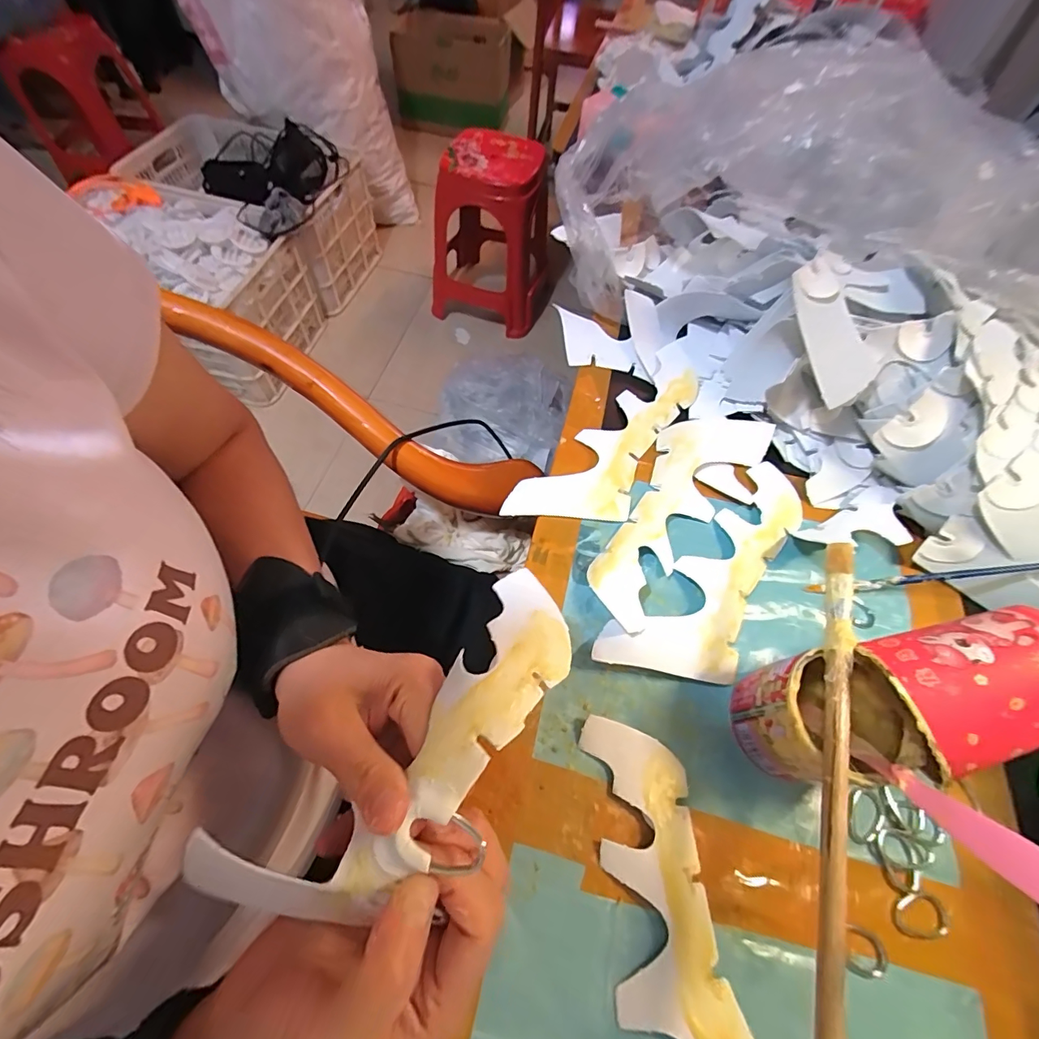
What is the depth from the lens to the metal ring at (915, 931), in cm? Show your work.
Edges: (890, 915), (948, 915)
Actual span across the line of sight ≈ 3.0 cm
Span in pixels = 948 - 890 = 58 px
Focal length ≈ 460 px
Distance from the camera = focal length × actual span / span in pixels = 460 × 3.0 / 58 = 23.8 cm
